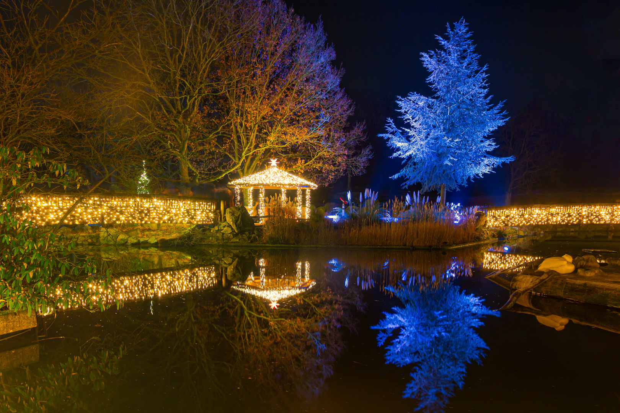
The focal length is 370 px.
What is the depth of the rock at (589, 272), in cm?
554.3
